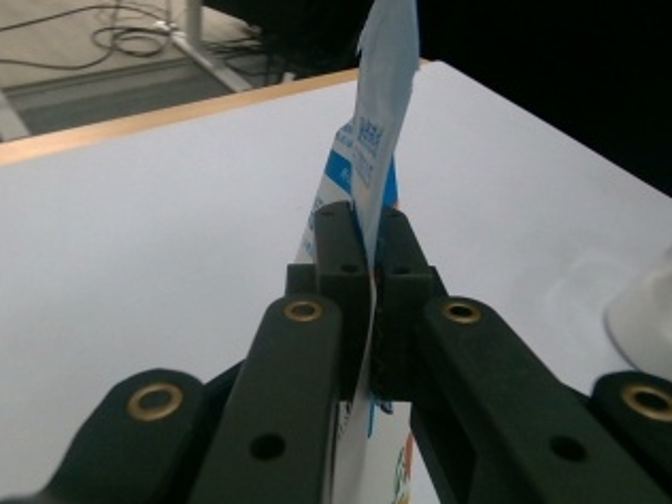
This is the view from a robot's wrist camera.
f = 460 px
Input: Depth of point <169, 413> from the viewer? Answer in inches.
Output: 2.3 in.
Input: Out of point <207, 373> and point <234, 300>, which is closer in?
Output: Point <207, 373>.
Input: Estimate depth: point <39, 126>. Answer in inches.
Output: 51.6 in.
Input: How far back from the lens is point <32, 488>? Answer in inches.
Output: 6.9 in.
